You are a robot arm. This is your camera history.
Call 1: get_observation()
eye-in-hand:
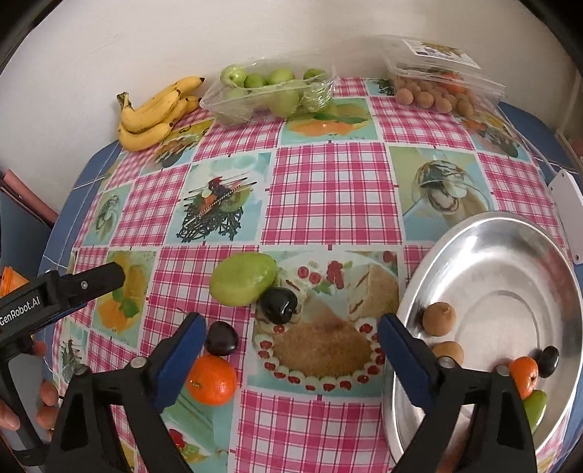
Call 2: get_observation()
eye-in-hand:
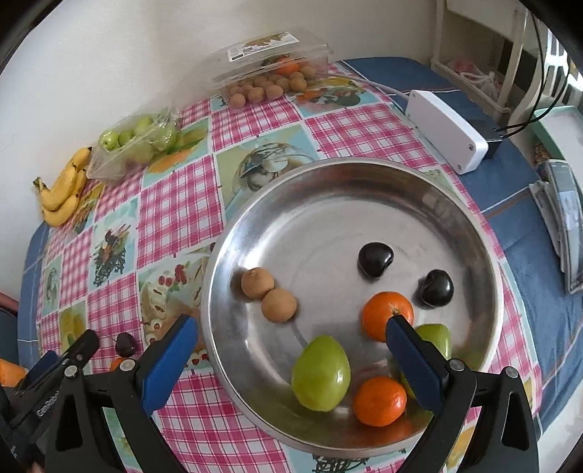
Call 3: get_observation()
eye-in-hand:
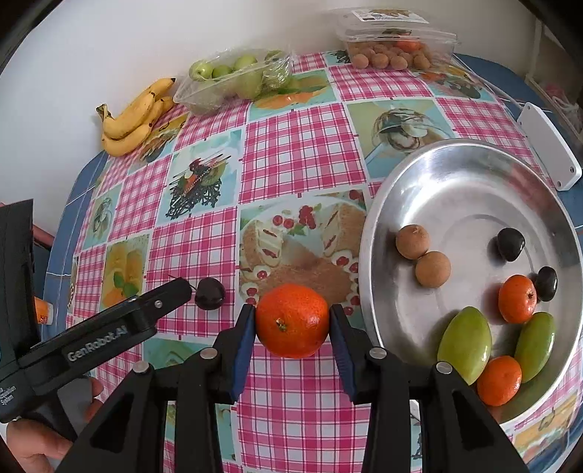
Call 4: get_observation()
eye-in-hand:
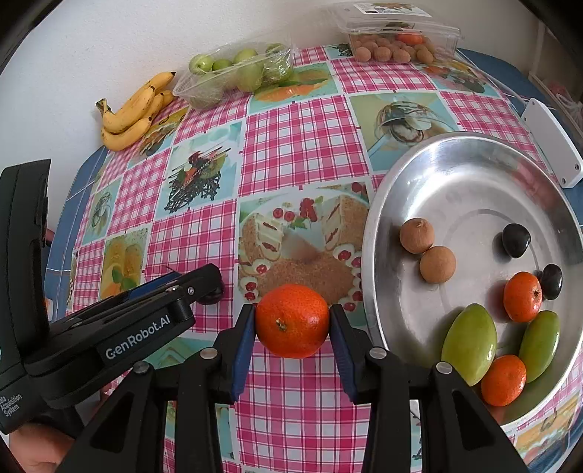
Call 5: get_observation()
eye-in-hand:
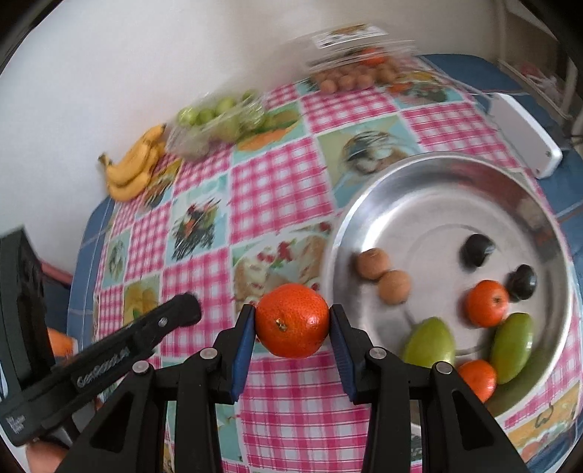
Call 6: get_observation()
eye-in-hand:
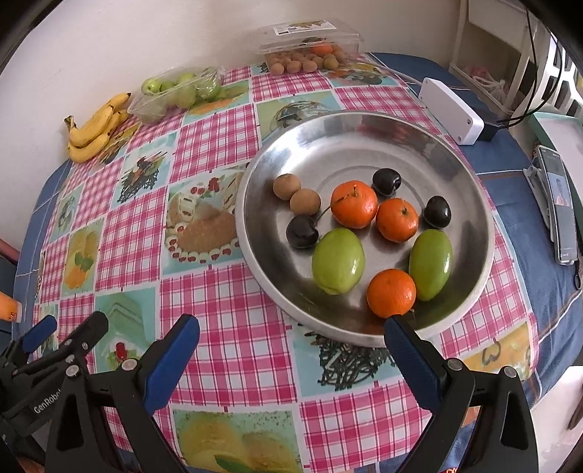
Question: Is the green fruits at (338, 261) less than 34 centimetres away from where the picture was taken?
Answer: yes

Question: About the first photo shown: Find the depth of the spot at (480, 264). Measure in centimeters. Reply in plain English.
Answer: 14.7 centimetres or so.

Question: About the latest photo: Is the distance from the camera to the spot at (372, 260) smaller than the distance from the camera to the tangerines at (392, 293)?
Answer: no

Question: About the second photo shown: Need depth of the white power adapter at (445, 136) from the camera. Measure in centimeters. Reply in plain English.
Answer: 20.1 centimetres from the camera.

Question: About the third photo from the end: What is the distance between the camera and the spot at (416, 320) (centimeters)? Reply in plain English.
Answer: The spot at (416, 320) sits about 13.5 centimetres away.

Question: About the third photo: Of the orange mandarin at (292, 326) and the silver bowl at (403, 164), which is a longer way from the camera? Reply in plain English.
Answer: The silver bowl.

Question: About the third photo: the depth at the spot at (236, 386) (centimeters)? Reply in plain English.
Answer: About 6.5 centimetres from the camera.

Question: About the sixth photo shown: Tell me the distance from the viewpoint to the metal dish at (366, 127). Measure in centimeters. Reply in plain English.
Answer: Estimated at 23.1 centimetres.

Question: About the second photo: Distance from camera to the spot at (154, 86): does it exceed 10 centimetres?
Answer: yes

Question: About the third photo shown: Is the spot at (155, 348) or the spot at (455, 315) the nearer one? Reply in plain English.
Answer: The closer one is the spot at (455, 315).

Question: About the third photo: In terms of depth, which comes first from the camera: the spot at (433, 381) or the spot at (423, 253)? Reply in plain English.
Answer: The spot at (433, 381) is the nearer one.

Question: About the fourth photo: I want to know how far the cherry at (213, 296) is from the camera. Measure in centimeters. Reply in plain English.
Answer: 17.0 centimetres.

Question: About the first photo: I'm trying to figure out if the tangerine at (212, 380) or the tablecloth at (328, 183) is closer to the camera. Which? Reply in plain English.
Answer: That's the tangerine.

